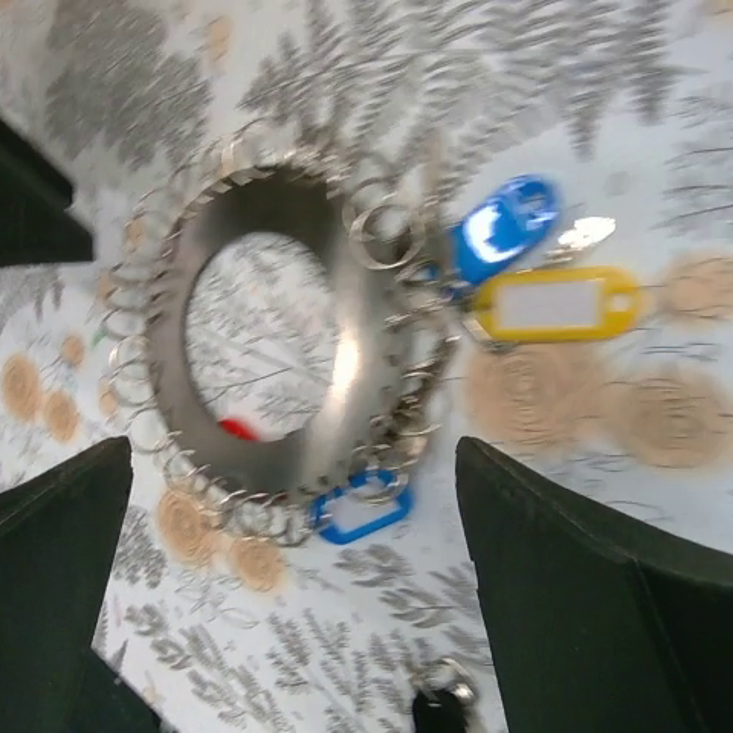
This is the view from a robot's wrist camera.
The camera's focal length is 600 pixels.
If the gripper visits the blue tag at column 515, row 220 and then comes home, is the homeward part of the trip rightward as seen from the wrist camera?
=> no
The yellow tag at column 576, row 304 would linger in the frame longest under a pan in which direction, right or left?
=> right
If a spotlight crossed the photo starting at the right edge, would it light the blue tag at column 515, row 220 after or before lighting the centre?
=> before
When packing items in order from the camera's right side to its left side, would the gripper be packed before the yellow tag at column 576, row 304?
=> no
